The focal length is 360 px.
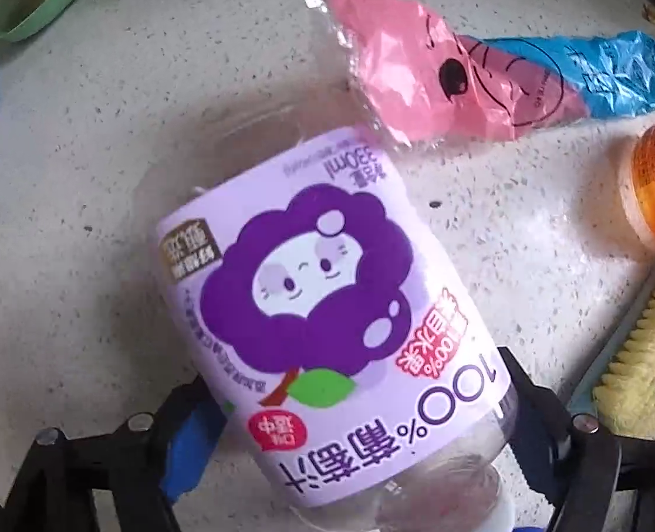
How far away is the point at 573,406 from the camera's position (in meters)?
0.11

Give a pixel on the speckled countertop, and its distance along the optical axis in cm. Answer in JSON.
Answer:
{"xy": [62, 316], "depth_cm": 12.6}

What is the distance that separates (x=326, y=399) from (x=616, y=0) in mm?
289

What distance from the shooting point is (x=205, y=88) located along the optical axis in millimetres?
132

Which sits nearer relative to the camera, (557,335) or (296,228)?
(296,228)

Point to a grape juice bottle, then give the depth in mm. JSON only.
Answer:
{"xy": [320, 328], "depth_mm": 71}

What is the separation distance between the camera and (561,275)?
12.0cm

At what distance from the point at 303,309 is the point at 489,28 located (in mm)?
156

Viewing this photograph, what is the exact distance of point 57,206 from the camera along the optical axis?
0.13 meters

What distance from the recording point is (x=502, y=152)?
0.408 feet

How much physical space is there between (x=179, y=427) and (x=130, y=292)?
0.232 ft

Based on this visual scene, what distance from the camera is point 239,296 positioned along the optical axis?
0.07m

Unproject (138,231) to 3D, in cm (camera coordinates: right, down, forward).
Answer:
(-7.5, -1.3, 12.8)

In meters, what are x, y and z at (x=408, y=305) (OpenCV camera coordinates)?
(0.016, 0.008, 0.071)

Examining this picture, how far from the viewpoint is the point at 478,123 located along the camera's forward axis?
0.11m

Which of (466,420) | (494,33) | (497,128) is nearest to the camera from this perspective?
(466,420)

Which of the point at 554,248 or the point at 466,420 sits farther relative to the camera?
the point at 554,248

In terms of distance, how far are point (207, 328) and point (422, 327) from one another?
4.5cm

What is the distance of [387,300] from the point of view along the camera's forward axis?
7.2cm
